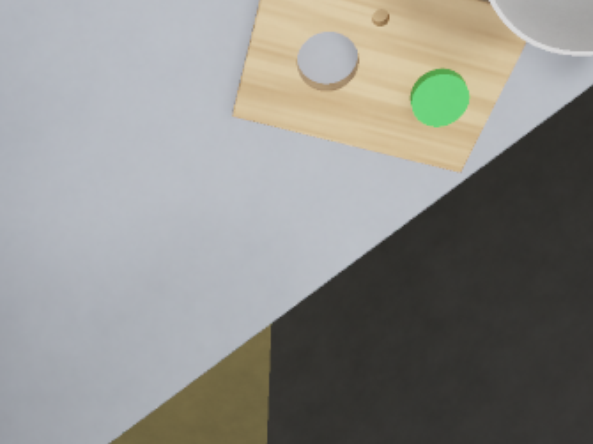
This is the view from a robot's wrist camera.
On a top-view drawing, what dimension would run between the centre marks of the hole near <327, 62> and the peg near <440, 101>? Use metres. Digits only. 0.06
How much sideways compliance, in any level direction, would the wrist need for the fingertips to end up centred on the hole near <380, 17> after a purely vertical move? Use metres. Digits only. 0.03
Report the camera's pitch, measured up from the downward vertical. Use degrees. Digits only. 36
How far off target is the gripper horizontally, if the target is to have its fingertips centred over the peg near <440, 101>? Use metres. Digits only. 0.07
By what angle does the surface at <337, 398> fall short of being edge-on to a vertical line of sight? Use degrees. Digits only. 0
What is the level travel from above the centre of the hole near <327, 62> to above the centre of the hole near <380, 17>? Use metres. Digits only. 0.03
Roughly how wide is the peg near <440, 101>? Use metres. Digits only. 0.03
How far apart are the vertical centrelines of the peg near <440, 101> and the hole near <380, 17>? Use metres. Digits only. 0.05
